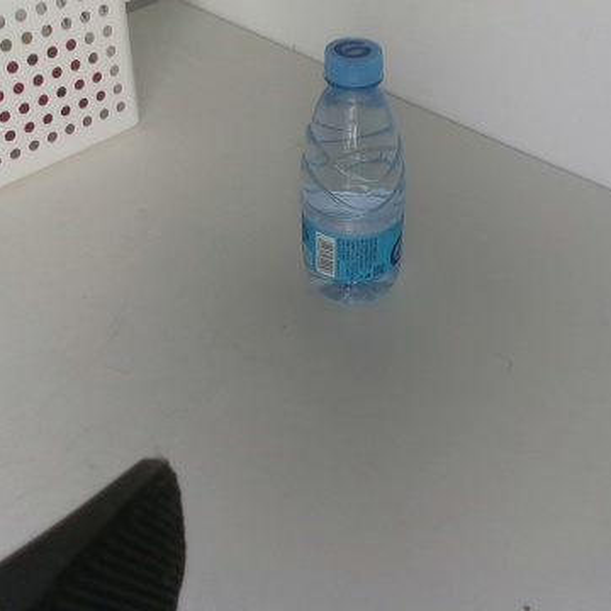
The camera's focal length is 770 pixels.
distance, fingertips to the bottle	35.0 centimeters
